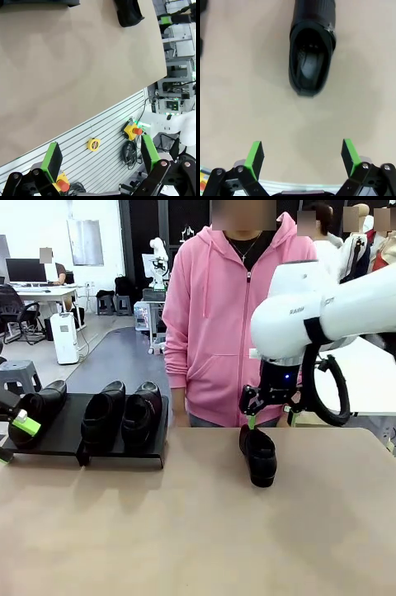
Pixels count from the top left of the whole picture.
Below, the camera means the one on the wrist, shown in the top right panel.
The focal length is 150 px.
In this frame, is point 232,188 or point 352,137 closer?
point 232,188

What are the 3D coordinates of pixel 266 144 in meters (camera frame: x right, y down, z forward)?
(-0.084, 0.123, 0.373)

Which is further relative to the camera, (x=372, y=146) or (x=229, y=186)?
(x=372, y=146)

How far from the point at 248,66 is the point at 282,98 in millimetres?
109

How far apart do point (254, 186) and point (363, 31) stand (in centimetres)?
34.5

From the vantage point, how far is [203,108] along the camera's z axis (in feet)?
1.150

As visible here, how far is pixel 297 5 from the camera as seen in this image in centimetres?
24.3

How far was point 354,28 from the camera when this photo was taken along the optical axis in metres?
0.292

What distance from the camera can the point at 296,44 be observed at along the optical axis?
22.4 cm

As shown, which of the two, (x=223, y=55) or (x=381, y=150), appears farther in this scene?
(x=381, y=150)

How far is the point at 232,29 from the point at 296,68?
197mm

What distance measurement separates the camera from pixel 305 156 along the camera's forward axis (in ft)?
1.248

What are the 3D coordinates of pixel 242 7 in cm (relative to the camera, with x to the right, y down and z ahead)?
(-12.8, -20.9, 28.2)

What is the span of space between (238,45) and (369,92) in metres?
0.330

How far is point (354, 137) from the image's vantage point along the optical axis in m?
0.363

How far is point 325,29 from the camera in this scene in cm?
21.9

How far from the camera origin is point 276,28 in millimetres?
297
